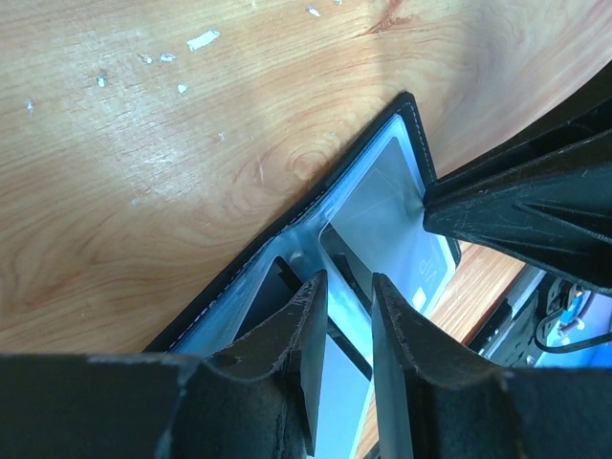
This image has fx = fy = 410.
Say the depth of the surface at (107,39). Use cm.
9.5 cm.
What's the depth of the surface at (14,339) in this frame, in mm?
99 mm.
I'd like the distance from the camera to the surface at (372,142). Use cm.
15.0 cm.
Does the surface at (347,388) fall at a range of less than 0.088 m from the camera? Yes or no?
No.
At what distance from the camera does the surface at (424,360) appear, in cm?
7.3 cm.
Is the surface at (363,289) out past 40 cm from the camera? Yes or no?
No.
